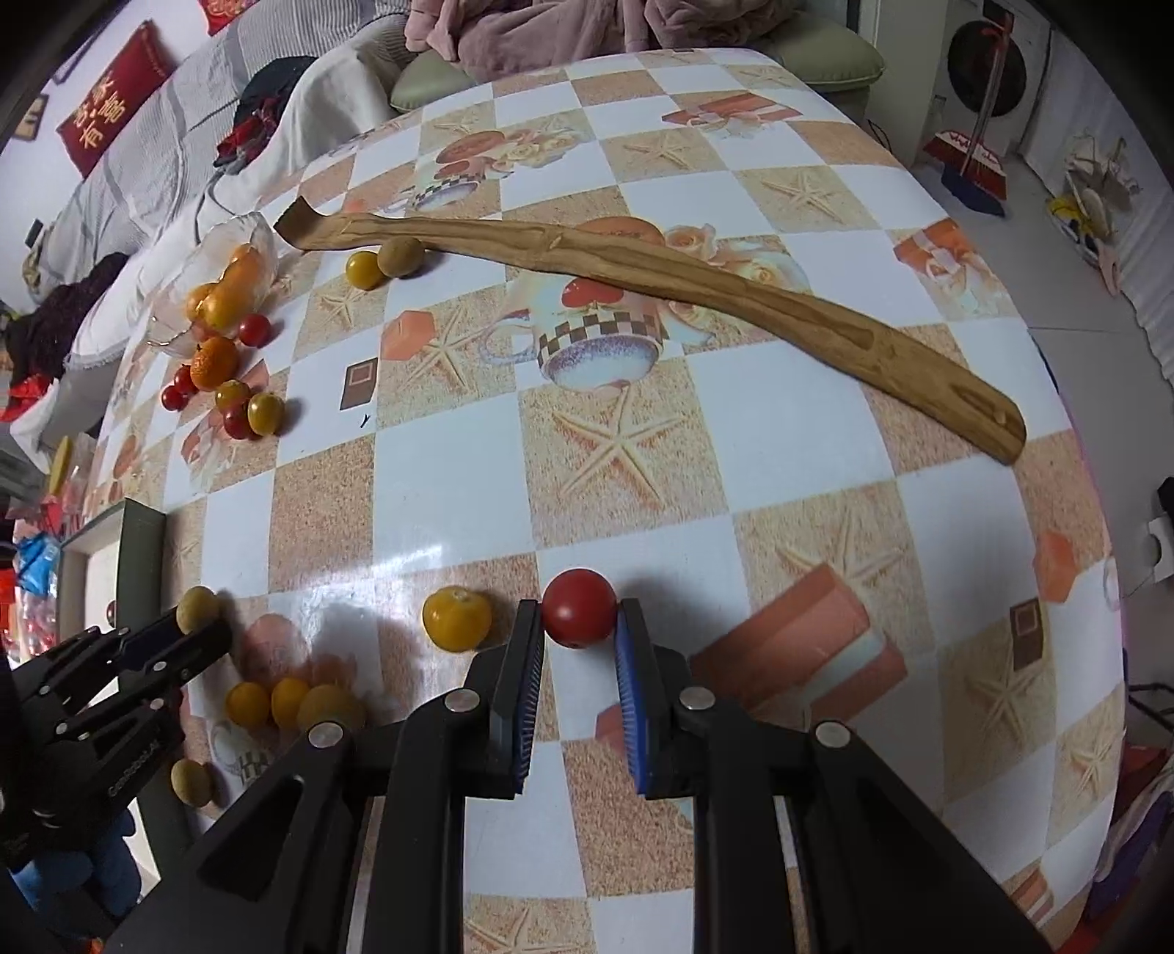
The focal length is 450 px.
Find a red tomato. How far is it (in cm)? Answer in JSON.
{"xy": [577, 601], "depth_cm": 11.5}
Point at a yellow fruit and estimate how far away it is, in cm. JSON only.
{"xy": [458, 617], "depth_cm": 13.2}
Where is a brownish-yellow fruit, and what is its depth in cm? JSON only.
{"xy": [328, 704], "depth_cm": 12.9}
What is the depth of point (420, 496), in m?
0.167
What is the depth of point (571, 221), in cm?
19.8
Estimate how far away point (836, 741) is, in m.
0.057
